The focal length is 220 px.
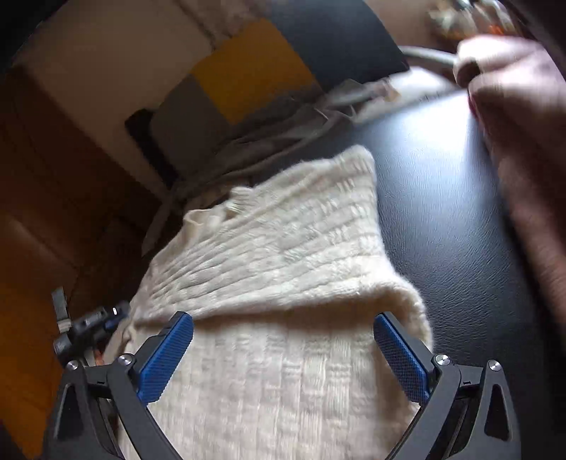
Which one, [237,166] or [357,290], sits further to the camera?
[237,166]

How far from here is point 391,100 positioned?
0.43 meters

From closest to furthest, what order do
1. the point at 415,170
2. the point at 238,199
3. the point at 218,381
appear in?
the point at 218,381
the point at 415,170
the point at 238,199

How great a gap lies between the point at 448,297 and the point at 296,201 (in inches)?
6.38

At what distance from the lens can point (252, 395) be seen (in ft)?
0.40

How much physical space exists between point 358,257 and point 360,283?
0.02 m

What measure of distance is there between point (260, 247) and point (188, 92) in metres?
0.90

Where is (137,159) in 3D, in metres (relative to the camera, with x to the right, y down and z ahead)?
(-0.889, -0.518, 1.044)

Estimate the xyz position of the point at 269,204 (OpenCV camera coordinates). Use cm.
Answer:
(-1.5, -4.4, 24.2)

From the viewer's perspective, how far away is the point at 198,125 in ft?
2.61

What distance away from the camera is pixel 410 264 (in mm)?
141

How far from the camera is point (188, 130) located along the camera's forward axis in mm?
817

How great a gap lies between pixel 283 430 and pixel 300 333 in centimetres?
6.7

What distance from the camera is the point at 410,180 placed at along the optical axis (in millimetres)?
180

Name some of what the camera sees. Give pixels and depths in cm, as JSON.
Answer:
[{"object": "cream knit", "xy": [283, 255], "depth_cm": 18.2}]

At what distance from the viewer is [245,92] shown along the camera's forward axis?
680 mm

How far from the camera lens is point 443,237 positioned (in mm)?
133

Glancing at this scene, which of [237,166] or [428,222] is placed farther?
[237,166]
